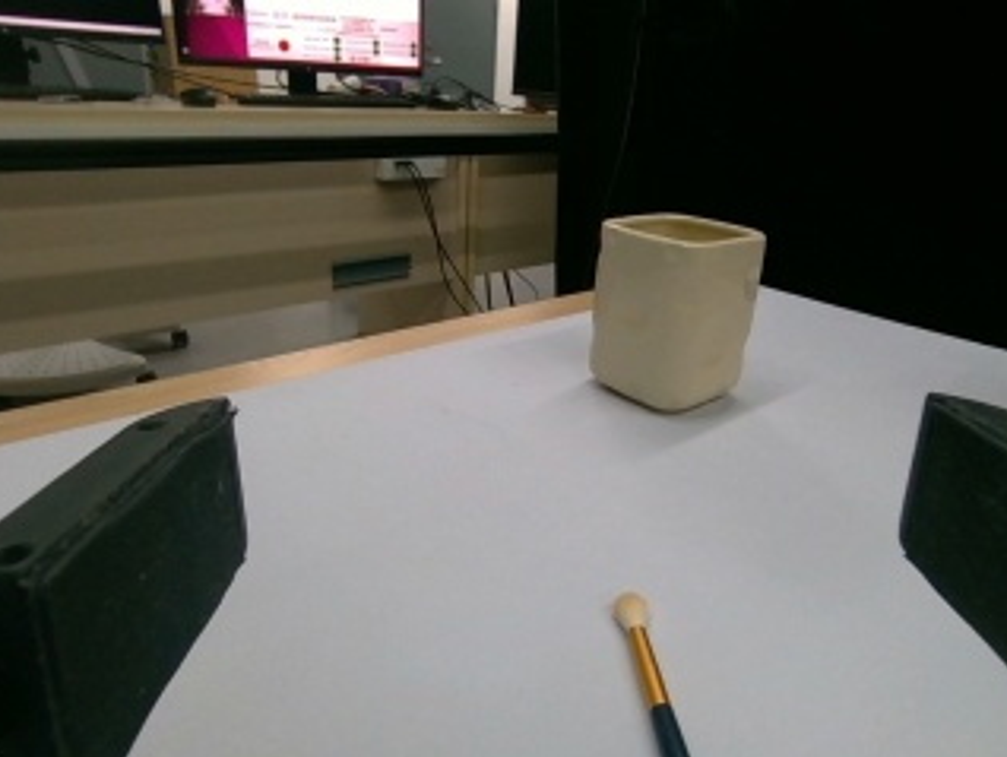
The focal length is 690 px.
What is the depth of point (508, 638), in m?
0.249
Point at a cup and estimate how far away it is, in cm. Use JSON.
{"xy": [676, 305], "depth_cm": 39.6}
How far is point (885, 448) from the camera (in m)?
0.398
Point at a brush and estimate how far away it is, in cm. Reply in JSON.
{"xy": [647, 669], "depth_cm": 23.1}
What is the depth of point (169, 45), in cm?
160.1
